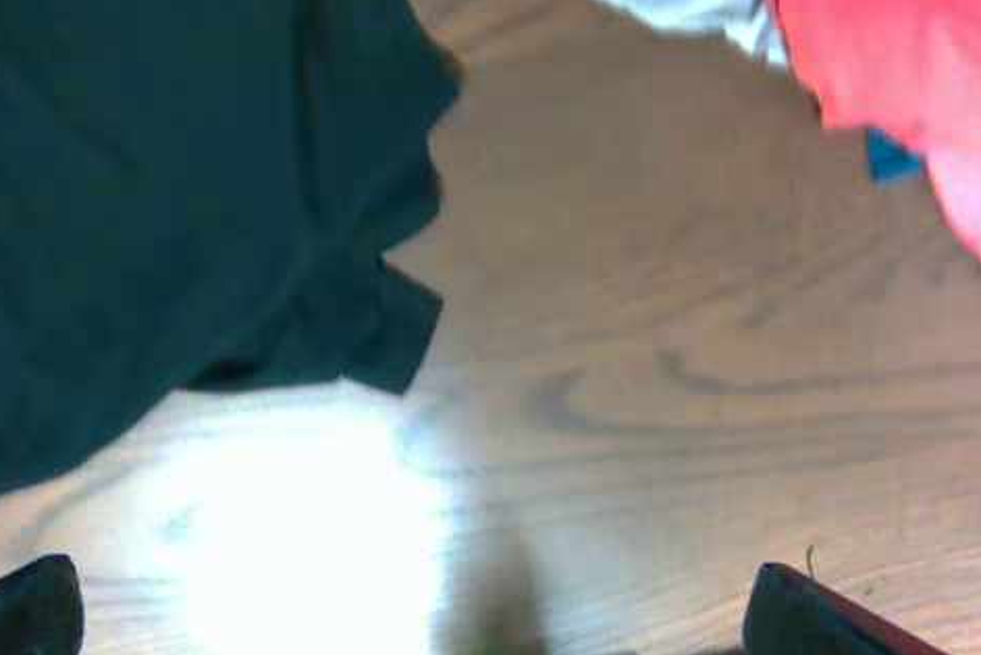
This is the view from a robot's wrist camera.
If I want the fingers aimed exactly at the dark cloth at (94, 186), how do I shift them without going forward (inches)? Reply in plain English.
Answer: 7.1 inches left and 0.3 inches up to line up with the dark cloth at (94, 186).
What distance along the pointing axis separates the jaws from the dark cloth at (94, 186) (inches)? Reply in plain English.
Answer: It's 12.2 inches.
